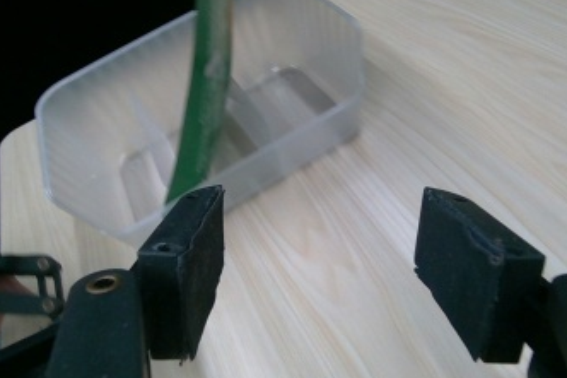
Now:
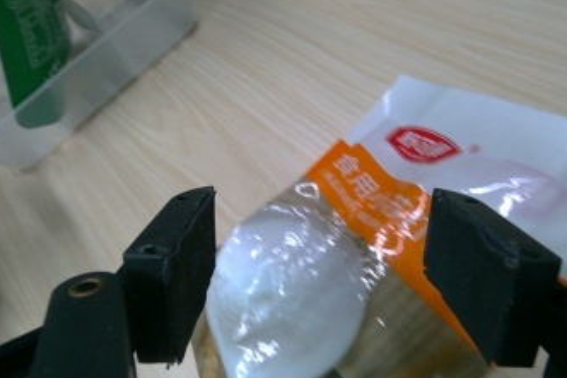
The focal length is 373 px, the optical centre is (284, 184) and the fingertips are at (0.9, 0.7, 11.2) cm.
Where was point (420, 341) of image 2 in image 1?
out of view
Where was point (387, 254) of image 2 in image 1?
out of view
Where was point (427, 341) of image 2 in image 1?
out of view
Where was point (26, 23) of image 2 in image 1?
[205, 135]
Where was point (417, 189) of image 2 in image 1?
out of view
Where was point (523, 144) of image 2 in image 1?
out of view
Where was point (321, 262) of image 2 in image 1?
out of view
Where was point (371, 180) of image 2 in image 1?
out of view
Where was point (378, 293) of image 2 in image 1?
out of view
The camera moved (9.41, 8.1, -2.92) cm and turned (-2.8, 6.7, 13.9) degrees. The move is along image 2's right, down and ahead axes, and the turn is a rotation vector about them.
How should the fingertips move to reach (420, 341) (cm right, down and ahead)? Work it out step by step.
Match in image 1: out of view, so can't triangulate
Estimated depth ≈ 14.5 cm
Right of the camera = (x − centre x) × depth / focal length = (420 − 284) × 14.5 / 373 = 5.3 cm
Down from the camera = (y − centre y) × depth / focal length = (341 − 184) × 14.5 / 373 = 6.1 cm
Offset = (right, down, depth) − fingertips = (5.3, 6.1, 14.5) − (0.9, 0.7, 11.2) = (4.4, 5.4, 3.3) cm
Between the fingers? no
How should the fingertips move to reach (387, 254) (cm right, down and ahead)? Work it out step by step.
Match in image 1: out of view, so can't triangulate
Estimated depth ≈ 16.6 cm
Right of the camera = (x − centre x) × depth / focal length = (387 − 284) × 16.6 / 373 = 4.6 cm
Down from the camera = (y − centre y) × depth / focal length = (254 − 184) × 16.6 / 373 = 3.1 cm
Offset = (right, down, depth) − fingertips = (4.6, 3.1, 16.6) − (0.9, 0.7, 11.2) = (3.7, 2.4, 5.4) cm
Between the fingers? no
